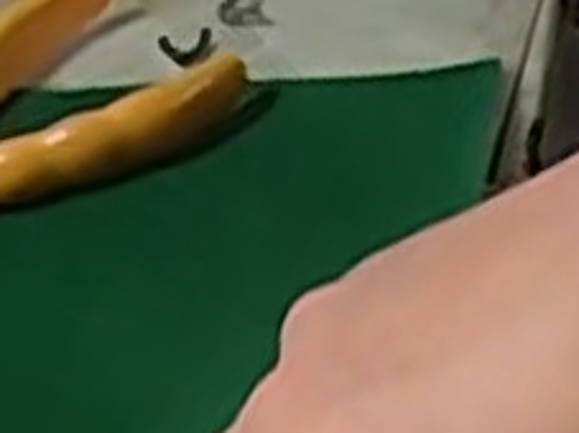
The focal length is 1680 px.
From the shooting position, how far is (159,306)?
15.99 inches

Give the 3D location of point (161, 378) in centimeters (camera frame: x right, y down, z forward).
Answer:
(-2.9, 3.7, 38.6)

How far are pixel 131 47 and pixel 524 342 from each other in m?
0.276

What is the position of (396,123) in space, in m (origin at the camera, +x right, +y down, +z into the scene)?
(0.028, -0.024, 0.442)

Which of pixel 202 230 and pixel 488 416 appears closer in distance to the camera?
pixel 488 416

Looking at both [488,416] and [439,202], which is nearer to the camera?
[488,416]

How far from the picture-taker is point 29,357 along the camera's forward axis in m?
0.397

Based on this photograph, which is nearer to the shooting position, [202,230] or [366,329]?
[366,329]

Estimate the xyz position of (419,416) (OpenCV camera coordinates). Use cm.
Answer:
(1.9, 2.9, 24.2)

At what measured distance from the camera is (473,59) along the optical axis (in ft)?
1.481

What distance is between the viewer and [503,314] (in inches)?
9.51

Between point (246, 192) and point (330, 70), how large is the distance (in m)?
0.060

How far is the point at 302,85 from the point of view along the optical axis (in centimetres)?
46.3

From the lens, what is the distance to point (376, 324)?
259 millimetres

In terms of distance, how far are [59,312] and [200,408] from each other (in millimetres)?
50

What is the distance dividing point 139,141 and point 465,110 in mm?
85

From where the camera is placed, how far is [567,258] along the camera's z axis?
24.1 centimetres

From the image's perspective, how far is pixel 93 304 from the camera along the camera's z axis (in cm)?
40.9

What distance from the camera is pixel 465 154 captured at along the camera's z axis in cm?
42.6

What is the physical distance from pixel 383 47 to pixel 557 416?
0.251m

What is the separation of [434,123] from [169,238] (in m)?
0.075
